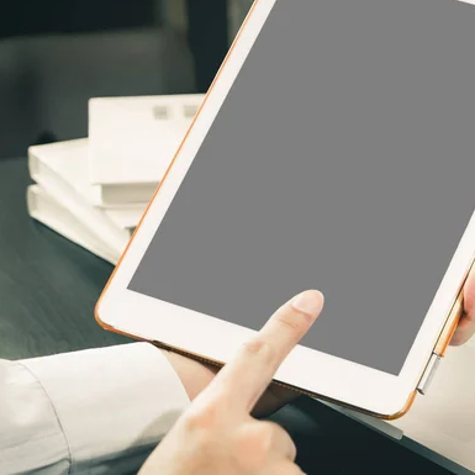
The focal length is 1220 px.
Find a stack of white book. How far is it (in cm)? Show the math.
Pixel: (107, 169)
Opposite edges: (52, 228), (189, 94)
Size in pixels = sqrt((189 - 52)^2 + (228 - 94)^2) = 192 px
Real size ≈ 13.8 cm
Distance from the camera = focal length * real size / size in pixels = 1220 * 13.8 / 192 = 87.7 cm
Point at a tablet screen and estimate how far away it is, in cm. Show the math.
Pixel: (347, 161)
Opposite edges: (225, 316), (465, 5)
Size in pixels = sqrt((465 - 225)^2 + (316 - 5)^2) = 393 px
Real size ≈ 21.4 cm
Distance from the camera = focal length * real size / size in pixels = 1220 * 21.4 / 393 = 66.4 cm
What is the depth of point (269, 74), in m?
0.693
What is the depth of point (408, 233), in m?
0.649
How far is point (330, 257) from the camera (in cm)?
65.2
